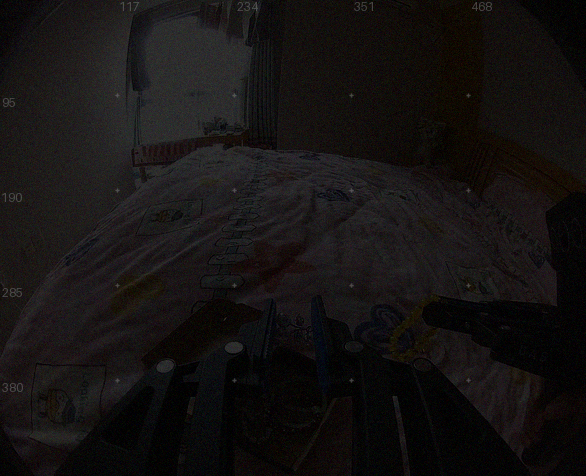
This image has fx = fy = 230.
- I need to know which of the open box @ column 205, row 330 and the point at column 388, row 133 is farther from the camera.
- the point at column 388, row 133
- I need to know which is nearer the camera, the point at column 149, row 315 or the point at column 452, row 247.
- the point at column 149, row 315
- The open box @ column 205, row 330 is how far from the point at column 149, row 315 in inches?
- approximately 4.5 inches
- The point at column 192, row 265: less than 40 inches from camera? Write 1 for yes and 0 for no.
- 1
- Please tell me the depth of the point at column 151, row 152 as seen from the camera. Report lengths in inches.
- approximately 66.2 inches
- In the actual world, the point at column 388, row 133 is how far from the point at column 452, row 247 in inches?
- approximately 61.8 inches
